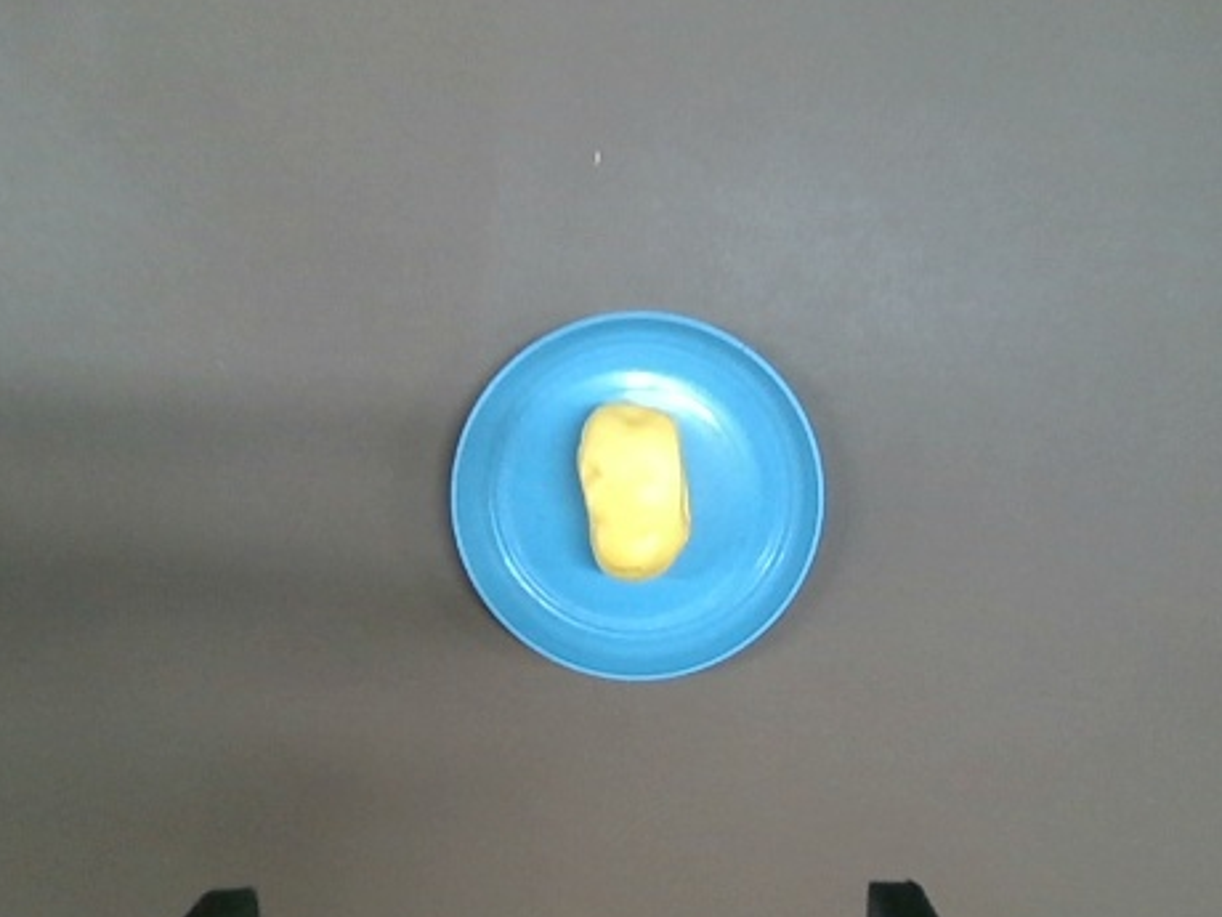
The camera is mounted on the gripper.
Q: Does the potato measure less than 94 millimeters from side to side?
1) Yes
2) No
A: 1
Q: How long is the potato from one end to the other?
1) 41 millimeters
2) 91 millimeters
3) 201 millimeters
A: 2
Q: What's the distance to the potato from the camera position?
1) 249 millimeters
2) 516 millimeters
A: 2
